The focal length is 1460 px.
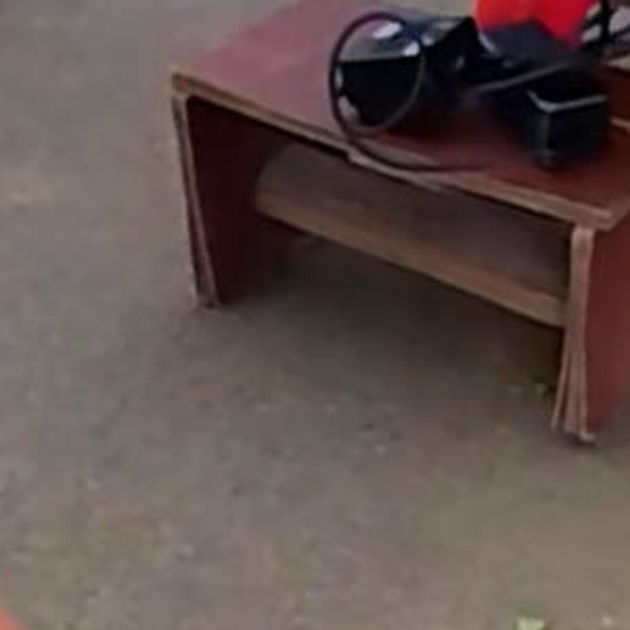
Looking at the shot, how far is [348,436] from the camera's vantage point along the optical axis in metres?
1.089

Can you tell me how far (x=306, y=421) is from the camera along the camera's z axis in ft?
3.637

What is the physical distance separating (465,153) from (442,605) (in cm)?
30.6

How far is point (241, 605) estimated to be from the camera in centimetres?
96.0

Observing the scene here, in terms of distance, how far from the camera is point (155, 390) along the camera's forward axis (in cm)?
115.5

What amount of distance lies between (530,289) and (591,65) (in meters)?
0.197

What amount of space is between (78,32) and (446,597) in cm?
88.5

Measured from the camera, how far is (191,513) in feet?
3.387

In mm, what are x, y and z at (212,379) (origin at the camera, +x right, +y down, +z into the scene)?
(-81, 52, 1162)

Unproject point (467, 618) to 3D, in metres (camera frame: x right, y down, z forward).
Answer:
(0.100, 0.200, 0.948)

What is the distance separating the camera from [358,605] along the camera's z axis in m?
0.948

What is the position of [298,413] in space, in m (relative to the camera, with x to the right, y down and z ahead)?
(-0.013, 0.076, 1.119)

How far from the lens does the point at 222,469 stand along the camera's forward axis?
1.071 meters

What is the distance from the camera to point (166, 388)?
115.5 centimetres

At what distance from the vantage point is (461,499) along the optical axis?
1.040 meters

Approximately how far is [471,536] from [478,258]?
0.751 feet
